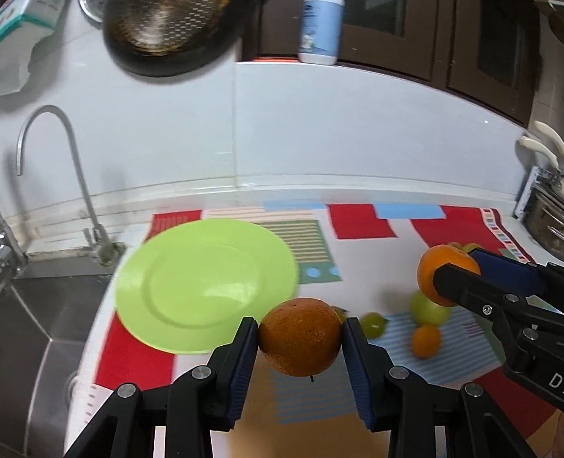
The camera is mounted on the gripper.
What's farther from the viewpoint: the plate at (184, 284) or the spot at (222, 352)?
plate at (184, 284)

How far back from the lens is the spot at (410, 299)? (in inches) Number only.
11.1

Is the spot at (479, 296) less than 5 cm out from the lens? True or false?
false

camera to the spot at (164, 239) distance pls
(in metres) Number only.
0.346

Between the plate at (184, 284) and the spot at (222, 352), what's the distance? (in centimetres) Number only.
22.4

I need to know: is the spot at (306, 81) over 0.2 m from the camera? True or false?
true

